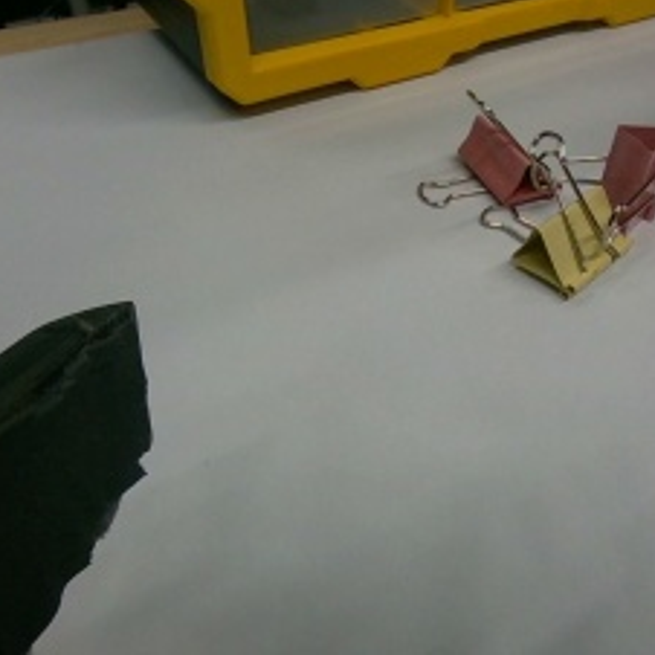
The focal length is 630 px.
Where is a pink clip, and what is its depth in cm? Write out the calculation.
Position in the image: (647, 146)
Opposite edges: (617, 221), (652, 129)
Size in the image = sqrt((652 - 617)^2 + (221 - 129)^2) = 98 px
Real size: about 3.8 cm
Distance = focal length * real size / size in the image = 630 * 3.8 / 98 = 24.4 cm
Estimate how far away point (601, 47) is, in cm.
38.8
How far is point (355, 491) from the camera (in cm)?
16.9
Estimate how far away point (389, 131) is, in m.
0.30
